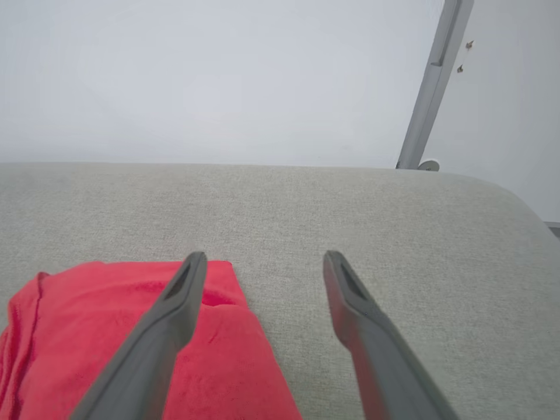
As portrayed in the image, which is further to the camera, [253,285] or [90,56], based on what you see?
[90,56]

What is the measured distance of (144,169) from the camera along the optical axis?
428 mm

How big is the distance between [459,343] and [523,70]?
1.816ft

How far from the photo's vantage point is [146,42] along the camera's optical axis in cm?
47.2

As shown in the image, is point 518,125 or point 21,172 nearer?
point 21,172

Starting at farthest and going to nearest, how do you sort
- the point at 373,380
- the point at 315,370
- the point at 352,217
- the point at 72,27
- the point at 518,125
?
the point at 518,125 > the point at 72,27 > the point at 352,217 > the point at 315,370 > the point at 373,380

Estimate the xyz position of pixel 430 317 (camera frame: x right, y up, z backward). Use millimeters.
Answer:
(123, -88, -243)

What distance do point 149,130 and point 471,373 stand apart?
2.010 ft

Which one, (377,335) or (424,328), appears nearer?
(377,335)

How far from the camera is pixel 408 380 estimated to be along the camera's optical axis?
0.061 metres

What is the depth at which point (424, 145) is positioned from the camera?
0.621 meters

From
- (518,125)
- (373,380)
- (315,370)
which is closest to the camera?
(373,380)

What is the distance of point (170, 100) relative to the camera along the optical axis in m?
0.533

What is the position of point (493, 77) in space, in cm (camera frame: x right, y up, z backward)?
(38.8, 24.2, -54.0)

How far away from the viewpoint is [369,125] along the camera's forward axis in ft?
1.818

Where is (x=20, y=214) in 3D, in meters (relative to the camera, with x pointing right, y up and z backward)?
(-0.332, -0.006, -0.335)

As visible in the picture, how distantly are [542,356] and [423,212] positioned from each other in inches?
6.70

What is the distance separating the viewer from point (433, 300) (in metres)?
0.256

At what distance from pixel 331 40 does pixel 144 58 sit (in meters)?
0.323

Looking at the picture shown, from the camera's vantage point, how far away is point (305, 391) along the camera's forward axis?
199mm

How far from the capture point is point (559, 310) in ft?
0.849

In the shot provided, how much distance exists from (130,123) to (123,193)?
10.65 inches

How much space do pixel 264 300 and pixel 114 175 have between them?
31.5 centimetres
